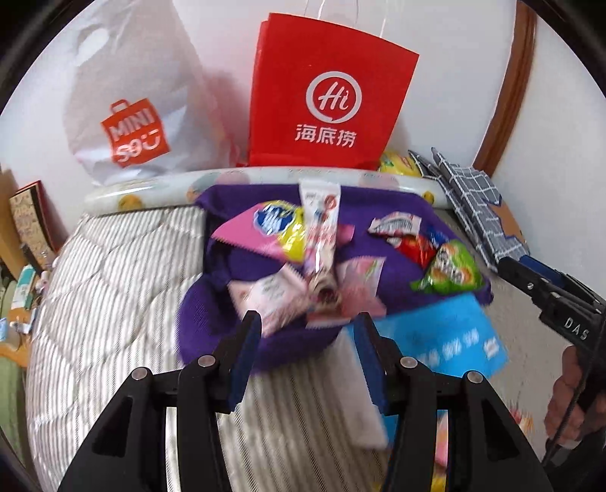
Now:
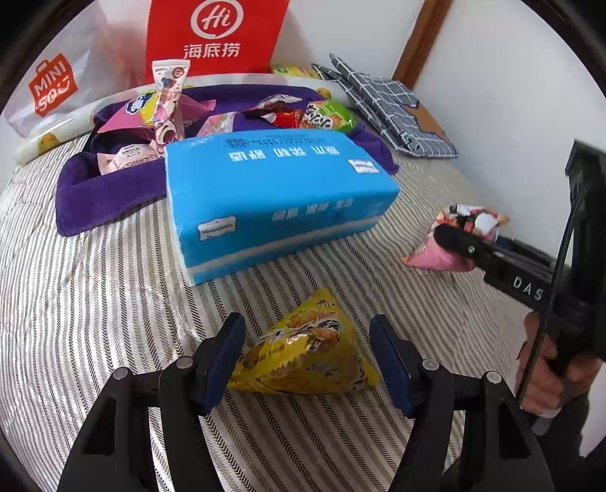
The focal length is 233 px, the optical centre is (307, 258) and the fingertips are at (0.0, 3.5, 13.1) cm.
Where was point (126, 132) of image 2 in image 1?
[255, 252]
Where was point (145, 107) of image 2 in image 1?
[287, 235]
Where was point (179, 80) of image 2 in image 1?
[332, 213]
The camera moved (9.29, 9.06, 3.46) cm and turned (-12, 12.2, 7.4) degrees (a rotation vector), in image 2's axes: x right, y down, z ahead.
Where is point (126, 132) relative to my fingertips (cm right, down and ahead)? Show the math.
Match in image 1: (255, 252)
Lens distortion: too large to triangulate
Estimated depth ≈ 16.0 cm
Right of the camera ≈ -18.8 cm
Down from the camera ≈ -13.1 cm
From the fingertips = (right, down, depth) − fingertips = (-18.8, -13.1, 16.0) − (0.0, 3.5, 13.1) = (-18.8, -16.6, 2.9) cm
If I closed now, would that point be between the fingertips? no
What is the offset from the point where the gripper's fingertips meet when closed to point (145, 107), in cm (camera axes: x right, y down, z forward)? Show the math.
Match in image 1: (287, 235)
Lens distortion: too large to triangulate
Estimated depth ≈ 15.0 cm
Right of the camera ≈ -15.9 cm
Down from the camera ≈ -14.7 cm
From the fingertips = (right, down, depth) − fingertips = (-15.9, -14.7, 15.0) − (0.0, 3.5, 13.1) = (-15.9, -18.2, 1.9) cm
If I closed now, would that point be between the fingertips? no
